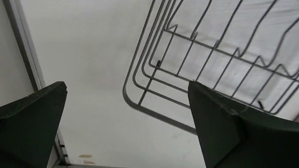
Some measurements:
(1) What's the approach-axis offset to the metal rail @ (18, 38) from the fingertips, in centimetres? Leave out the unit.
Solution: 22.2
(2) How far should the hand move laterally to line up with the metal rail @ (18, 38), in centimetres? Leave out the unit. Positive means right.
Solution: -22.9
